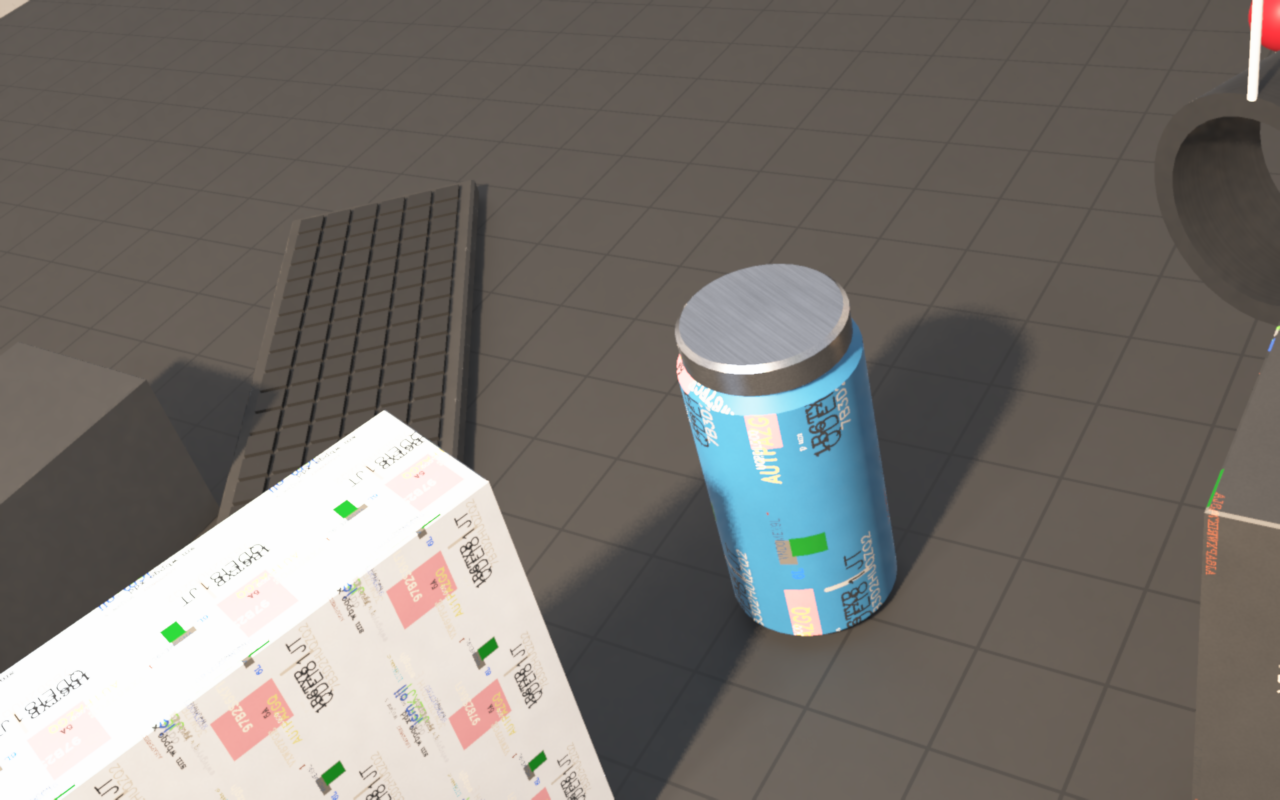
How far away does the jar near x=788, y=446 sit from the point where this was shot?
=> About 53.2 centimeters.
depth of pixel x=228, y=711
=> About 39.4 centimeters.
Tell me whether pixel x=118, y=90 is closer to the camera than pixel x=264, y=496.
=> No.
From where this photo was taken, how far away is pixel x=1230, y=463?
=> About 37.7 centimeters.
